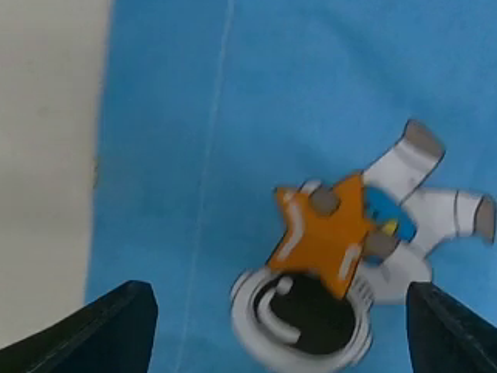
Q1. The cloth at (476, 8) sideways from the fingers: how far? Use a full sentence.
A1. To be in line with the cloth at (476, 8), the fingertips should slide 4.7 centimeters right.

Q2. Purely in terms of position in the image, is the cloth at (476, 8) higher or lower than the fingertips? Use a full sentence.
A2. In the image, the cloth at (476, 8) appears higher than the fingertips.

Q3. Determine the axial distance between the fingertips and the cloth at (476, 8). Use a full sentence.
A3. Along where the gripper points, the separation between its tips and the cloth at (476, 8) is 4.5 centimeters.

